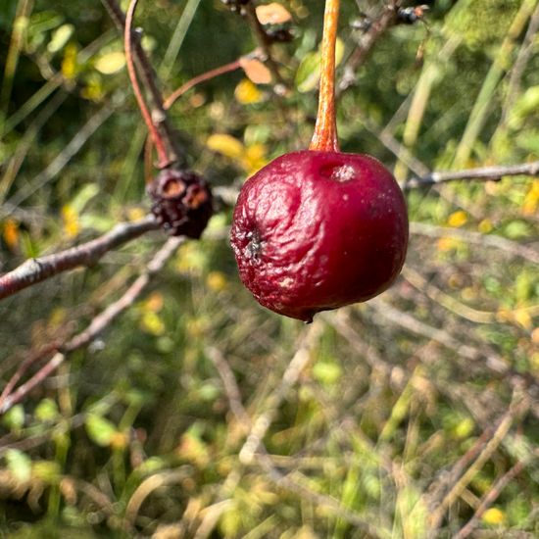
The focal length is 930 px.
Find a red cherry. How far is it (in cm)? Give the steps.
Position in the image: (319, 232)
Opposite edges: (239, 266), (402, 197)
Span in the image = √((402 - 239)² + (266 - 197)²) = 177 px
Actual span ≈ 1.5 cm
Distance from the camera = focal length × actual span / span in the image = 930 × 1.5 / 177 = 7.9 cm
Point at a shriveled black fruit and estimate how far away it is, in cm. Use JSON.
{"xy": [180, 202], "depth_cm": 9.6}
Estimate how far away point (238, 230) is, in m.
0.081
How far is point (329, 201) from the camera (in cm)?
7.7
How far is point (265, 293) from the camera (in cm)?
8.0
